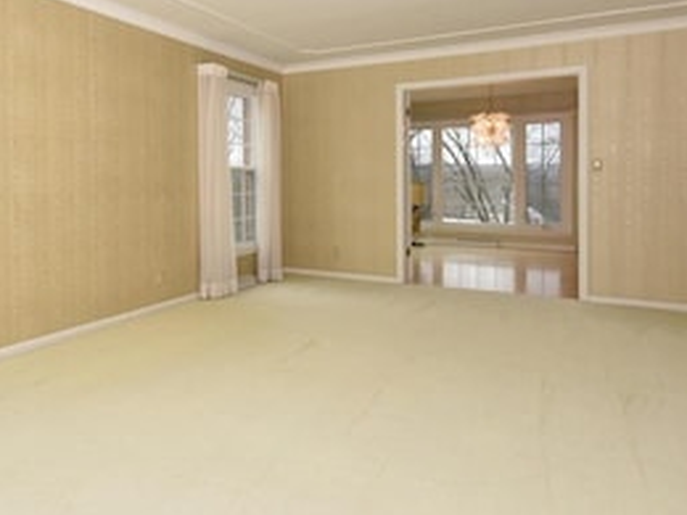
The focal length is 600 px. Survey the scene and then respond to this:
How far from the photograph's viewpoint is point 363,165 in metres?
7.33

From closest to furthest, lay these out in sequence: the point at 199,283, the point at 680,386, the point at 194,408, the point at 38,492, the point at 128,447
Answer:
1. the point at 38,492
2. the point at 128,447
3. the point at 194,408
4. the point at 680,386
5. the point at 199,283

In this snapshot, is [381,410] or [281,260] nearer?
[381,410]

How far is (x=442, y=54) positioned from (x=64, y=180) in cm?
447

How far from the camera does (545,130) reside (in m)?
11.7

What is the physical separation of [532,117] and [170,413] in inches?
394

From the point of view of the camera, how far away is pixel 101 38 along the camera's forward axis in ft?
14.4

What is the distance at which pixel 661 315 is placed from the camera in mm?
6165

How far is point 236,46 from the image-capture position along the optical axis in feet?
20.4

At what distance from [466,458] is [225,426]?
108cm

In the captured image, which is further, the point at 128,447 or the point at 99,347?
the point at 99,347

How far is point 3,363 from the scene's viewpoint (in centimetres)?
369

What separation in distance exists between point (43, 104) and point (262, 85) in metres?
3.10

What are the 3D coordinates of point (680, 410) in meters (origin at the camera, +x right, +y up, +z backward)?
(1.63, -0.73, -3.73)

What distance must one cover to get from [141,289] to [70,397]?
202cm

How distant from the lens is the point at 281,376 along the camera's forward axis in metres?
3.84

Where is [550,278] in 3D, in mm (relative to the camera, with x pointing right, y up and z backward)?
(2317, -161, -8135)

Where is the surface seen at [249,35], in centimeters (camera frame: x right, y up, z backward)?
(-97, 225, -580)

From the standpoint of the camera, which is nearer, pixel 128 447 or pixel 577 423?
pixel 128 447

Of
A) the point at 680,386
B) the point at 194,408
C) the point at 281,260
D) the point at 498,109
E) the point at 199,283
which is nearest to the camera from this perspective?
the point at 194,408

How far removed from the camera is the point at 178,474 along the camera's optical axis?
8.31 feet

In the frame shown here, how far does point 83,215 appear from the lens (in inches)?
173

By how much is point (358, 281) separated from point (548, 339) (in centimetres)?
264
